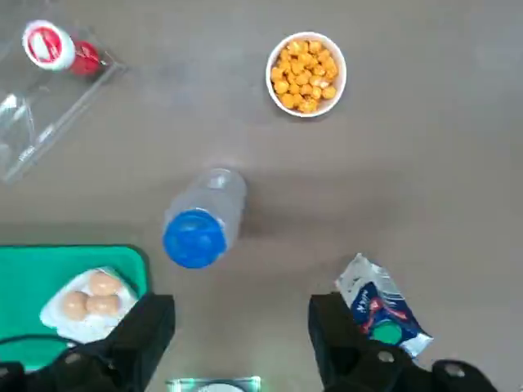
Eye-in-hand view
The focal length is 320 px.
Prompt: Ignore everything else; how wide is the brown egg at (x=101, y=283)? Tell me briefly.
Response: Best guess: 5.9 cm.

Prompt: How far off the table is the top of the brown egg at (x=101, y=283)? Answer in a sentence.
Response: Its top is 2.6 cm up.

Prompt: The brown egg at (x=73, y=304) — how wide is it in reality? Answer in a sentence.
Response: That'd be about 4.5 cm.

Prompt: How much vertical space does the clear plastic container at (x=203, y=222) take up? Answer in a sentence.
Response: It stands 24.8 cm high.

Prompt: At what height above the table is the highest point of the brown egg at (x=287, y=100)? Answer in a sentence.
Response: It reaches 6.0 cm.

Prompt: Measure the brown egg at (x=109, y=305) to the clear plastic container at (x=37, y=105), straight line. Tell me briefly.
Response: Roughly 37.5 cm in a straight line.

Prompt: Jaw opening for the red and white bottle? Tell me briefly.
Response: Roughly 4.9 cm.

